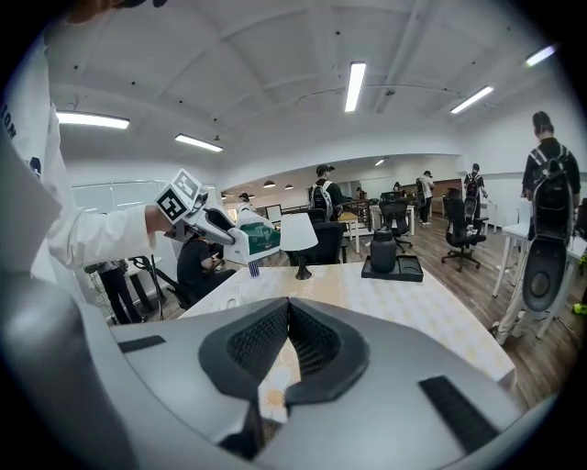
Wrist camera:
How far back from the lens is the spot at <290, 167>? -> ~143.1 inches
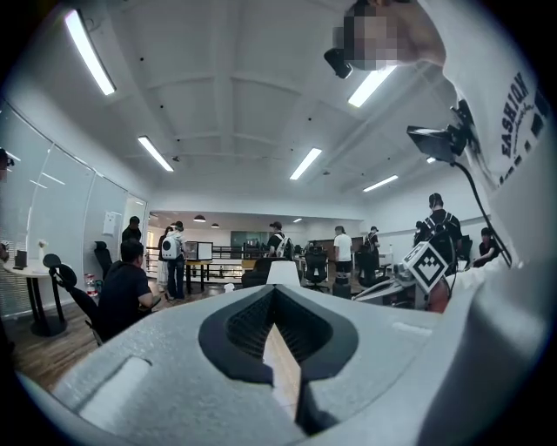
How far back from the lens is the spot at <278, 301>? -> ~3.8 inches
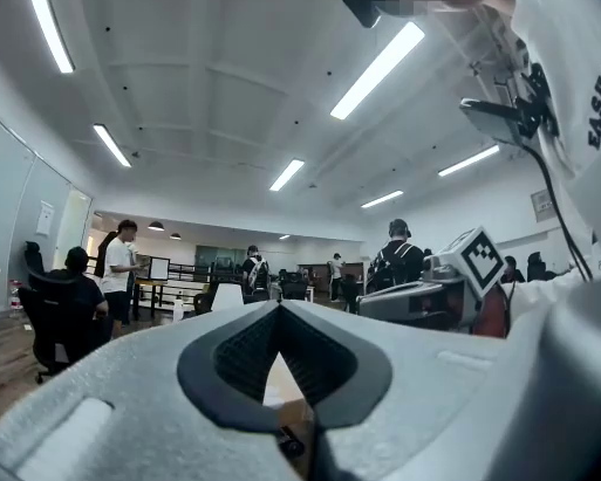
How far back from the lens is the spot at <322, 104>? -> ~90.8 inches
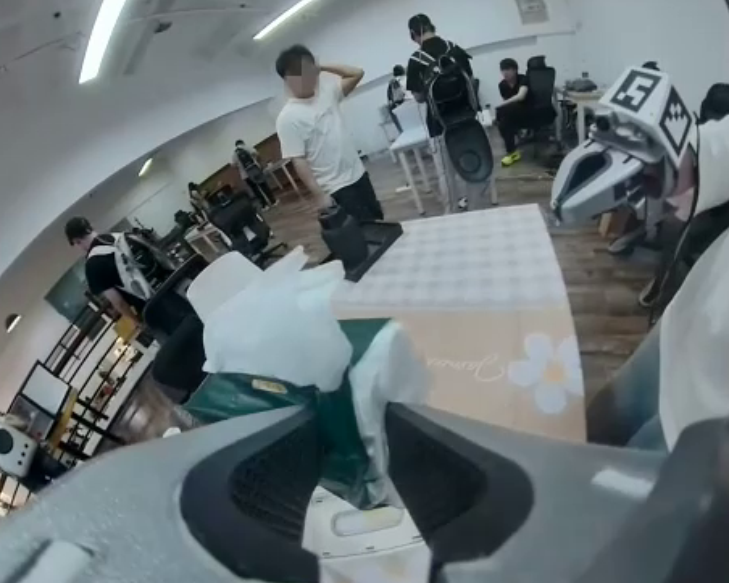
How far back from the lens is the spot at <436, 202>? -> ~99.0 inches
